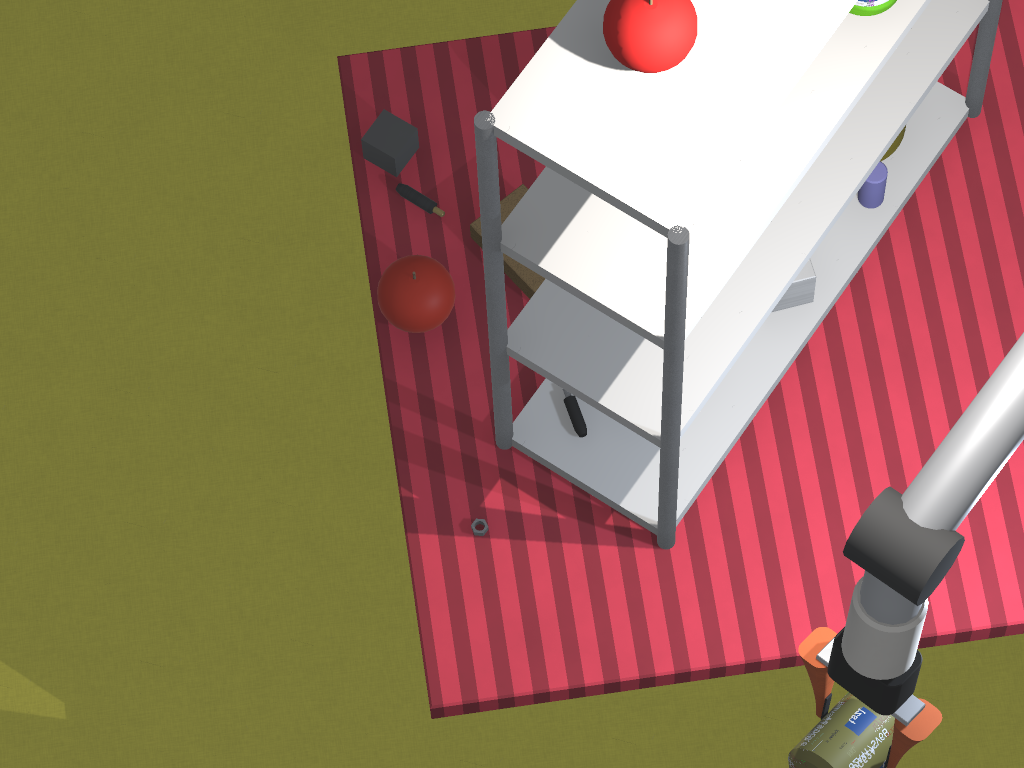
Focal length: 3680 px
1. depth of the cylinder
Give it in meters. Reply in plain English.
About 3.20 metres.
2. Hey, how wide's the cube at column 390, row 143? Give it in meters. Reply in plain English.
Around 0.04 metres, I'd say.
3. Guess how far the plug at column 419, row 199 is from the lens. Give it in meters. Reply in plain English.
About 3.26 metres.
4. How far back from the lens is the cube at column 390, row 143? Give it in meters. Reply in plain English.
The cube at column 390, row 143 sits about 3.26 metres away.
